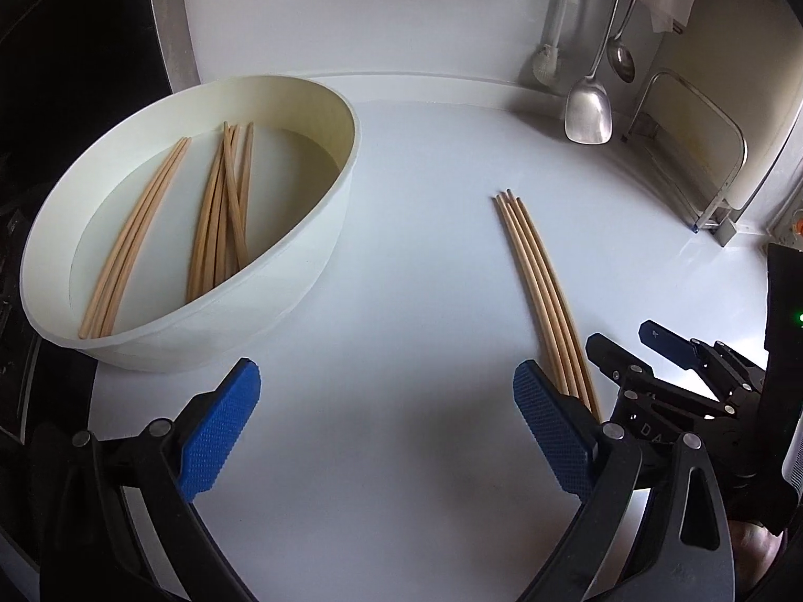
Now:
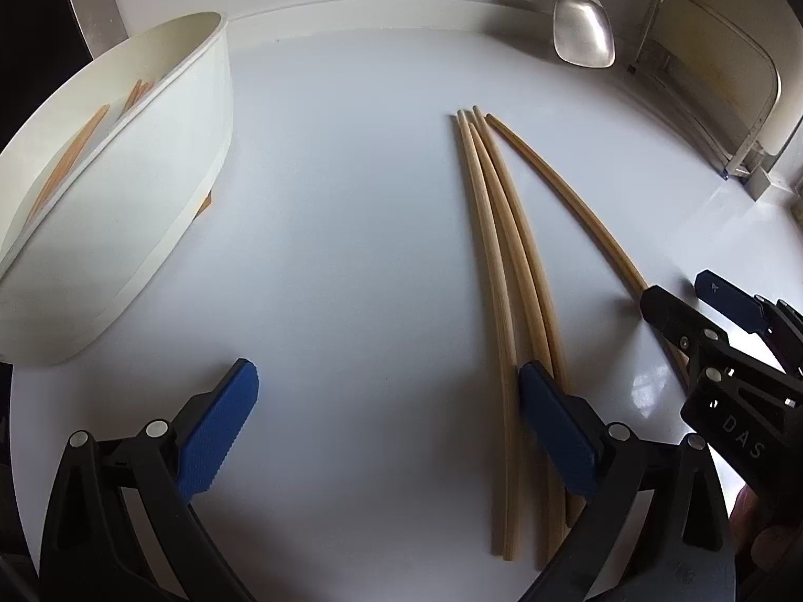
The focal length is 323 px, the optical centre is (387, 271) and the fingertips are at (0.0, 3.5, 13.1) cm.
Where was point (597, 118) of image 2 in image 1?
[594, 194]
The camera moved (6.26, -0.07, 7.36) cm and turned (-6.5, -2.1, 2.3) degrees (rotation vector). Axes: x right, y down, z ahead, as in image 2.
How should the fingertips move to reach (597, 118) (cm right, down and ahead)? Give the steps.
Same point in image 1: (594, 194)
Lens distortion: too large to triangulate
Depth ≈ 20.7 cm
Right of the camera ≈ 17.8 cm
Down from the camera ≈ -12.9 cm
Offset = (right, down, depth) − fingertips = (17.8, -12.9, 20.7) − (0.0, 3.5, 13.1) = (17.8, -16.4, 7.6) cm
Between the fingers? no
